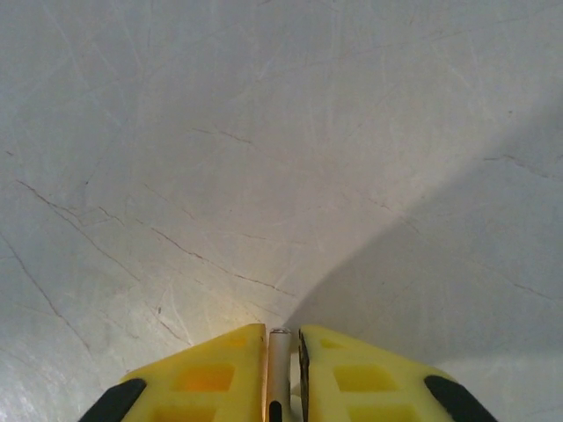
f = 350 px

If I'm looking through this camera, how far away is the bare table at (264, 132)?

93 mm

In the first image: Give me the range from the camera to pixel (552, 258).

85 mm

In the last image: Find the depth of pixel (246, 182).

94 mm

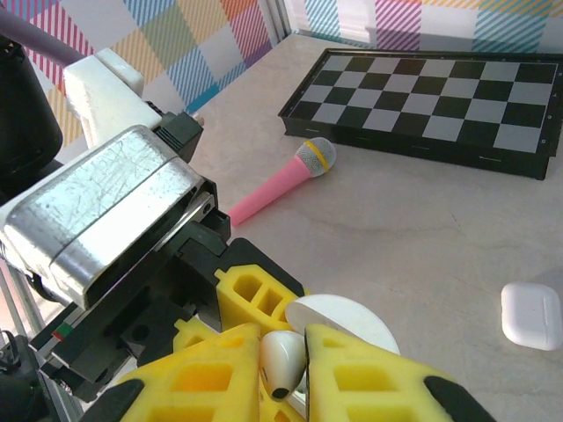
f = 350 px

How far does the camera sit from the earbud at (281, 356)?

84 mm

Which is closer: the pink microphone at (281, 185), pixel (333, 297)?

Pixel (333, 297)

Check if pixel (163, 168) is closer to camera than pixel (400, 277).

Yes

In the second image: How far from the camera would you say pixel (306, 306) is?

126 mm

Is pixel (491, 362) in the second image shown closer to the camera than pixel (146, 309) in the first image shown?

No

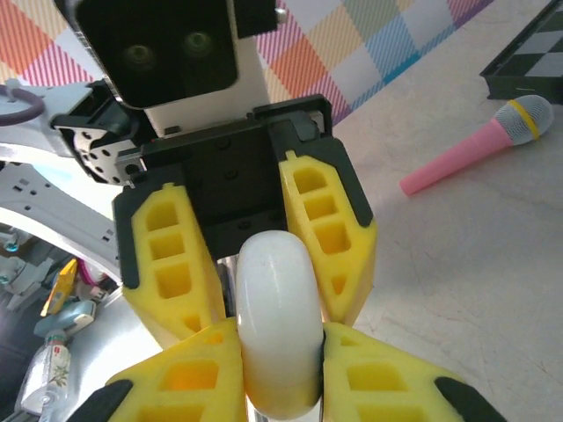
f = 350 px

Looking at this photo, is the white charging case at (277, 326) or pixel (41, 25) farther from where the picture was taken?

Pixel (41, 25)

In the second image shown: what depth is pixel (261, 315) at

137 mm

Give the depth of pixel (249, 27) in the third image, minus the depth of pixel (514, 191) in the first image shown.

33 mm

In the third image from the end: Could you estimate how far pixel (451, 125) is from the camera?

87 mm

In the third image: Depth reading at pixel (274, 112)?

153 mm

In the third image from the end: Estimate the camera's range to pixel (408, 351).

90 mm

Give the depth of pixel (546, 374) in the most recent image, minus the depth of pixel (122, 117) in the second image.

164 mm

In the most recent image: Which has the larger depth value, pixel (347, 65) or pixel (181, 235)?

Pixel (347, 65)

